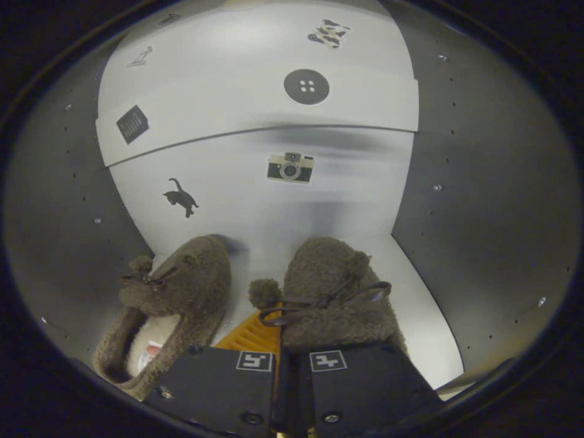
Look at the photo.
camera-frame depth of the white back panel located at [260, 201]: 206 mm
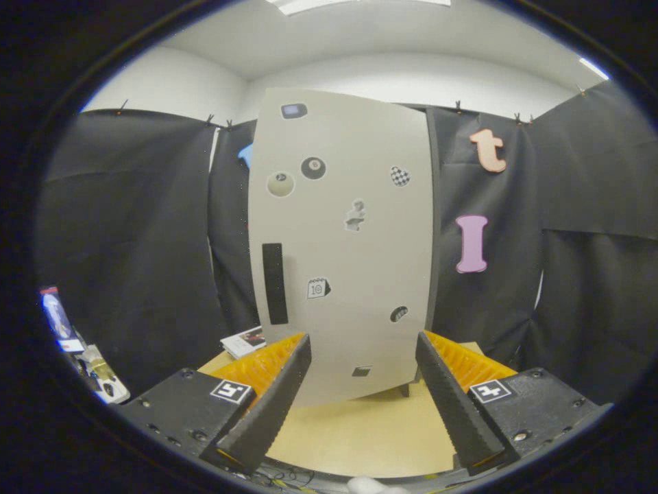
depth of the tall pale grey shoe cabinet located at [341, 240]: 376 mm
